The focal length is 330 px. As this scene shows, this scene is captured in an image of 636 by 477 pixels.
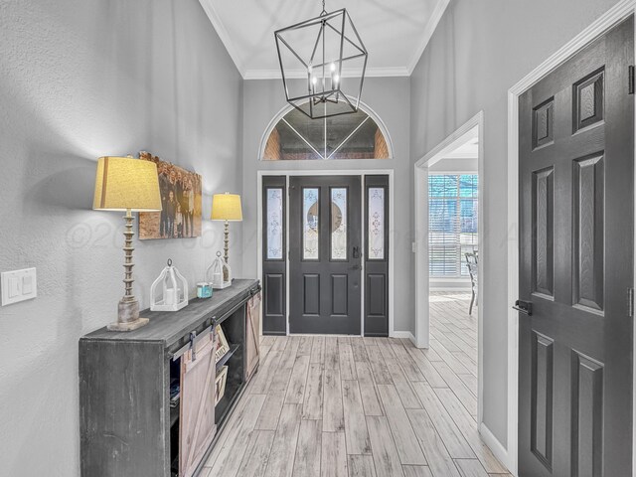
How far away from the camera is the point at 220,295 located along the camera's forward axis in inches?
103

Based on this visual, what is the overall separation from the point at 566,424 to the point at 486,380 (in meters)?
0.77

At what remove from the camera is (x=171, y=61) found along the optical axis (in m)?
2.42

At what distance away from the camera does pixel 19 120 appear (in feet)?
4.00

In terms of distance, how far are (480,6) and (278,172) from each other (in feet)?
9.01

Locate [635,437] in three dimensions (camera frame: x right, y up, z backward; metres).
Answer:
(1.10, -0.69, -1.15)

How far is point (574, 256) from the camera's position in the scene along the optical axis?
4.75 ft

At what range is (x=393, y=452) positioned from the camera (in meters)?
2.10

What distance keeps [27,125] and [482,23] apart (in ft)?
8.68

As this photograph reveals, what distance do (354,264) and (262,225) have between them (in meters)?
1.33

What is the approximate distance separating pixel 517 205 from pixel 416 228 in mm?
2127

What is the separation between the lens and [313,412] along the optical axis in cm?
256

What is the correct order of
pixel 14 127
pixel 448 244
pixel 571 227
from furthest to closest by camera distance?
1. pixel 448 244
2. pixel 571 227
3. pixel 14 127

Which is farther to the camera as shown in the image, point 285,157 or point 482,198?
point 285,157

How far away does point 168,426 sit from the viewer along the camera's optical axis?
1.53 m

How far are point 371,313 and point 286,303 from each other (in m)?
1.14

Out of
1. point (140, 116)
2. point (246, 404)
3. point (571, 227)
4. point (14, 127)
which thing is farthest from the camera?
point (246, 404)

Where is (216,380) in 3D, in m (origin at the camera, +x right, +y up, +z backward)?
(-0.73, -1.01, -2.35)

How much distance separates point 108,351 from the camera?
1.50 m

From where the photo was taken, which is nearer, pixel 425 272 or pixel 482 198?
pixel 482 198

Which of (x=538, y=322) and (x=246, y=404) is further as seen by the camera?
(x=246, y=404)

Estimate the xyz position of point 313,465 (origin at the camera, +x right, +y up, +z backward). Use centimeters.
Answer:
(-3, -137, -199)

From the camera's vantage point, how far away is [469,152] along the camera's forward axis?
733cm
